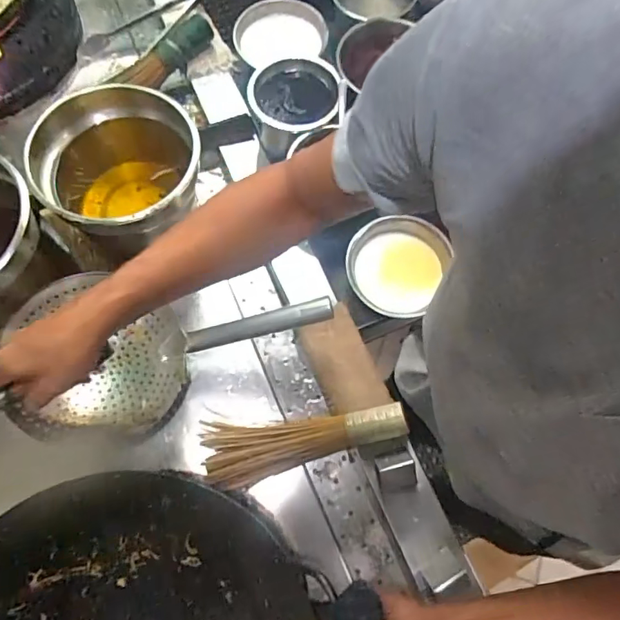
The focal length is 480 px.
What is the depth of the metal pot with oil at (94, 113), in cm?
72.7
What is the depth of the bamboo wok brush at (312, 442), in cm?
69.4
